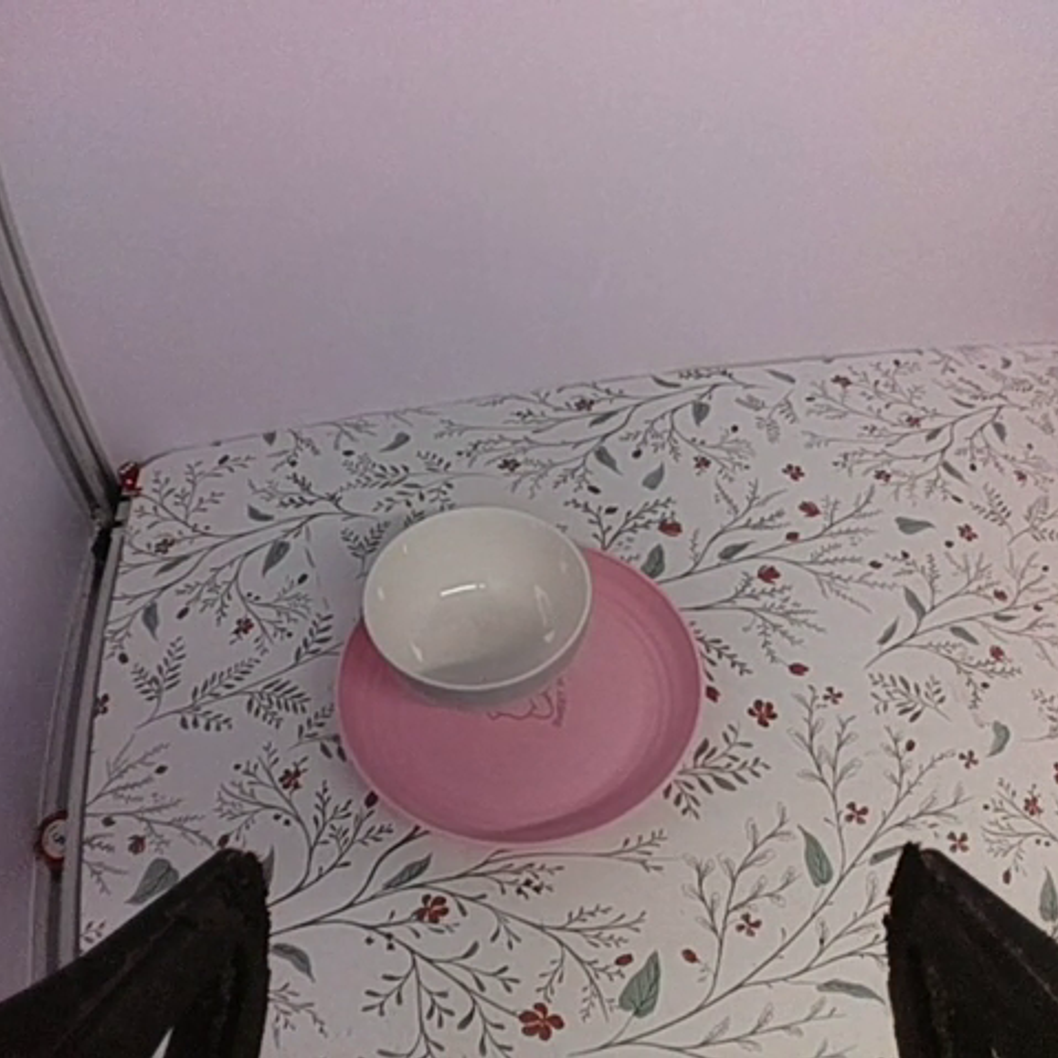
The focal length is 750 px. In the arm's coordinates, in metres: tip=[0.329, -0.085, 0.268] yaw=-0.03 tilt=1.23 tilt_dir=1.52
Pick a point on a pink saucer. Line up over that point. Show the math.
Pink saucer: pixel (546, 767)
Going straight down, the gripper lands at: (555, 1052)
Offset right in the image: about -0.006 m
Offset up in the image: about 0.147 m
Image right, in the arm's axes = (cos(yaw), sin(yaw)) = (cos(-0.03), sin(-0.03)) = (1.000, -0.030)
Image up, in the arm's axes = (-sin(yaw), cos(yaw)) = (0.030, 1.000)
Move = offset right * image right + offset up * image up = -0.006 * (1.000, -0.030) + 0.147 * (0.030, 1.000) = (-0.002, 0.147) m
New position = tip + move = (0.329, -0.085) + (-0.002, 0.147) = (0.327, 0.062) m
Distance to move = sqrt((-0.002)^2 + 0.147^2) = 0.147 m
Lined up already (within 0.02 m)? 0.147 >= 0.02, so no
